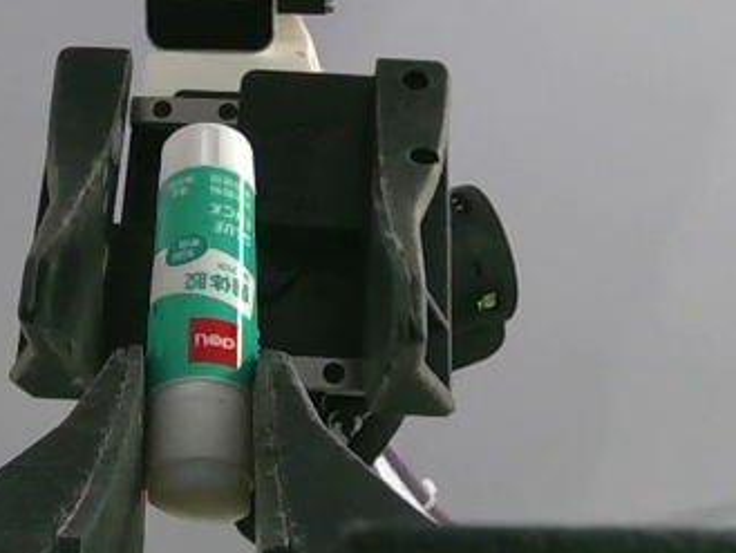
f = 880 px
deeper of point x=627, y=426 and the green-and-white glue stick at pixel x=204, y=303: point x=627, y=426
distant one of point x=23, y=381, point x=430, y=16: point x=430, y=16
point x=25, y=12 z distance from camera (m): 0.67
range point x=63, y=180 to the green-and-white glue stick at pixel x=204, y=303 (m): 0.07
distance to point x=609, y=379 minus distance to point x=101, y=413 (m): 0.75
point x=63, y=180 depth value (m): 0.20
point x=627, y=426 to point x=430, y=16 dist (m): 0.43
